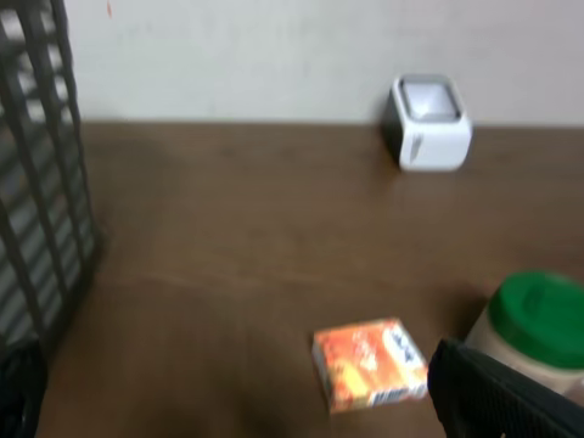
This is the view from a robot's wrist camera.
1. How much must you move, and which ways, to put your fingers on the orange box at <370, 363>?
98 mm to the right, 146 mm down, 139 mm forward.
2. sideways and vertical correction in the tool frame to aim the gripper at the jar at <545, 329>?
189 mm to the right, 92 mm down.
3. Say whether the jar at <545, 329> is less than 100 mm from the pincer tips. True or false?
False.
